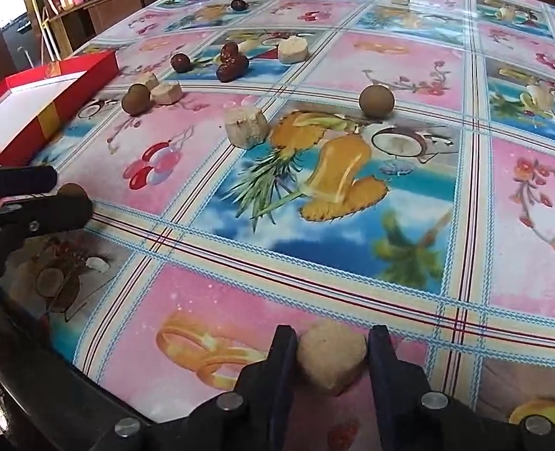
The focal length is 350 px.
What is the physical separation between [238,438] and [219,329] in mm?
67

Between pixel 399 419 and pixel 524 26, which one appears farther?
pixel 524 26

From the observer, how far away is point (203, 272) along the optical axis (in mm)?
154

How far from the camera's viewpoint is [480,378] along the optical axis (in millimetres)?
103

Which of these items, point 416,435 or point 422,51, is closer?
point 416,435

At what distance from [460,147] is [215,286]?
6.38 inches

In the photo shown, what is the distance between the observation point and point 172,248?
6.54 inches

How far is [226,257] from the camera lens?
157mm

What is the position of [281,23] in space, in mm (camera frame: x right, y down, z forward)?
(-4, -246, 370)

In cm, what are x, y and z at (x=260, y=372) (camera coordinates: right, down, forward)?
(-0.6, 4.1, 9.2)

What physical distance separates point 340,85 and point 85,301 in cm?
22.6

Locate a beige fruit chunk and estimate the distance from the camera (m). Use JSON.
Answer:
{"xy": [332, 358], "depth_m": 0.108}

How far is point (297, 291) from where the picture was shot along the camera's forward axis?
0.141m

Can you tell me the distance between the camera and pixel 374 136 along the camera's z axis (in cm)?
20.2

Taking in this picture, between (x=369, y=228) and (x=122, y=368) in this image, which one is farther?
(x=369, y=228)

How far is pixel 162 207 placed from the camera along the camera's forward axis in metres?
0.186

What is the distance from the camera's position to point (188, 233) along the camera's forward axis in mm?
170

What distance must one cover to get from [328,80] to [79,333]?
0.242 meters
